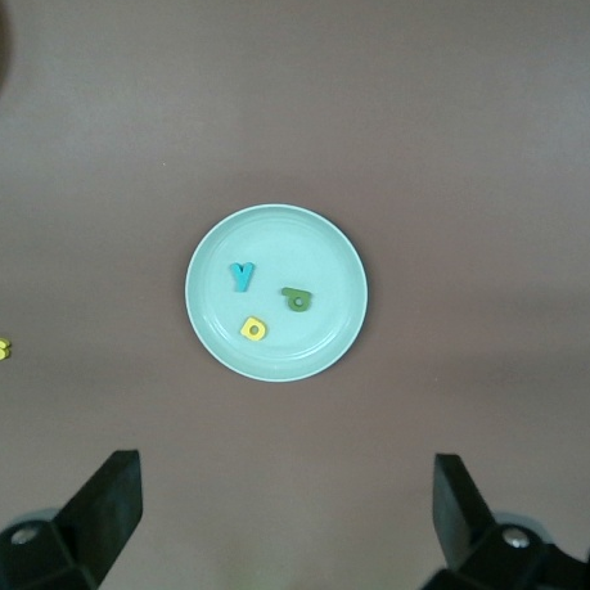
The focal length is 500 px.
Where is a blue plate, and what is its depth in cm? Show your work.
Location: (277, 319)
Opposite edges: (185, 293), (366, 293)
Apparent size = 366 - 185 = 181 px
True size ≈ 19.8 cm
Depth = focal length * true size / apparent size = 500 * 19.8 / 181 = 54.7 cm
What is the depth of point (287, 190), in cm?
54.4
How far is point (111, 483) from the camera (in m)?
0.128
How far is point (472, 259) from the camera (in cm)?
55.5
